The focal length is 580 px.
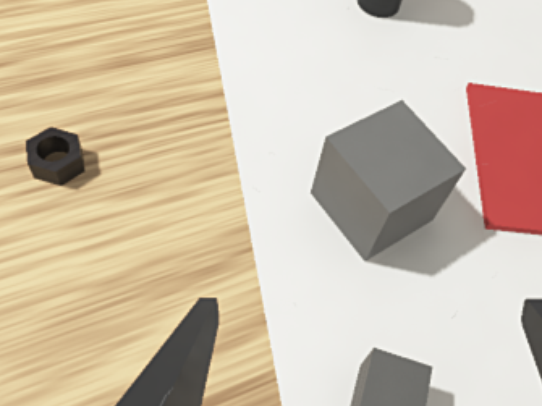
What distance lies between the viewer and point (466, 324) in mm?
293

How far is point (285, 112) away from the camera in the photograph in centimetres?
35.7

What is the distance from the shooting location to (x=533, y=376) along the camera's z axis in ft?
0.922

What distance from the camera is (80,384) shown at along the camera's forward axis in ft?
0.863

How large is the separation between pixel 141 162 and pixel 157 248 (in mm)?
55

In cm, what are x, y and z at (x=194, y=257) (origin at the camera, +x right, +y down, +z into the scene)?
(-3.8, 2.8, 30.1)

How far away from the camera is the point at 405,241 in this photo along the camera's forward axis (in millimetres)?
316

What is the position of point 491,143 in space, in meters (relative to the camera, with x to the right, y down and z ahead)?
(0.137, -0.037, 0.353)

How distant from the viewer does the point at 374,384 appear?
245 millimetres

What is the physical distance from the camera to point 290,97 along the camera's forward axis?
0.364 m

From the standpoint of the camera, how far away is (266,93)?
36.4 centimetres
